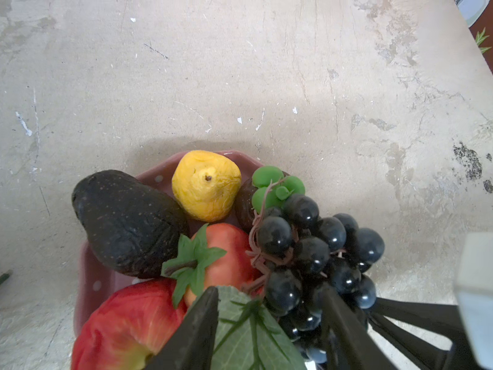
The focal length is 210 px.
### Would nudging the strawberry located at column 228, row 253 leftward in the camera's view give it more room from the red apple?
no

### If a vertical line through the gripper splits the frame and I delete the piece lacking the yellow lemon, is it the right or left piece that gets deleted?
right

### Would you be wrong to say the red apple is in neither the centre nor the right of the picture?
no

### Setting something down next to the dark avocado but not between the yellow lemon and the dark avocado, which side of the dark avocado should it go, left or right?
left

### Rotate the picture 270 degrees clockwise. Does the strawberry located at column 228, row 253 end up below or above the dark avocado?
above

